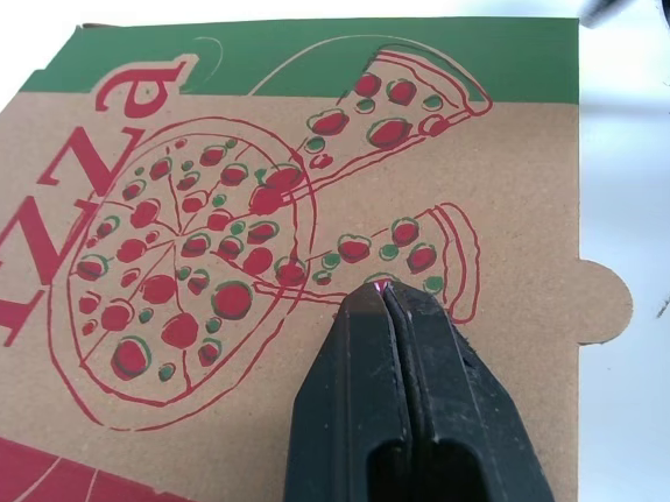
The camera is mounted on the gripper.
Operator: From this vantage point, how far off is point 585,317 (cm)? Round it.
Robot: 9 cm
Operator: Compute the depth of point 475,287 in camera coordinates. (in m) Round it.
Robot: 0.10 m
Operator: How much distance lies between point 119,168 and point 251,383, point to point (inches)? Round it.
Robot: 4 in
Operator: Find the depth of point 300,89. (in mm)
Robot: 156 mm
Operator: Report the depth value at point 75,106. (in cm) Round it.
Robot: 18 cm
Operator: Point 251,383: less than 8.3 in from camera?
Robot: yes
